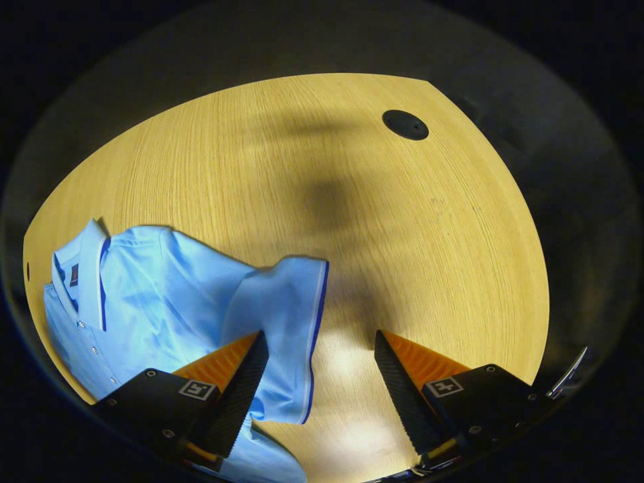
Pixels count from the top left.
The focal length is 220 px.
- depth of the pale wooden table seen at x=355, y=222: 16 cm.
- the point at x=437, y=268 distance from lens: 15 cm.
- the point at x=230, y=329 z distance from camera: 13 cm.
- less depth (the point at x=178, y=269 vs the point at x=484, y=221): The point at x=178, y=269.
